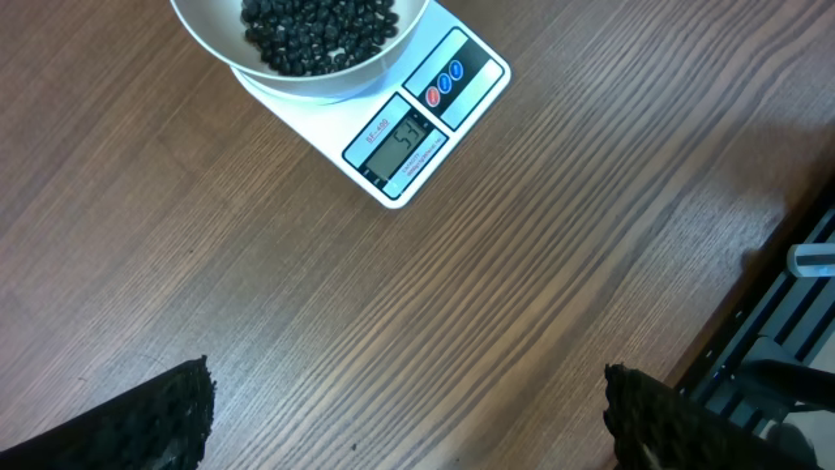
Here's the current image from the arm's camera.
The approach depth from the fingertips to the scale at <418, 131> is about 26.1 centimeters.
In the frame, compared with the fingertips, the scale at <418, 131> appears higher.
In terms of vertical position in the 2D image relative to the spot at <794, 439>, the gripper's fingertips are further up.
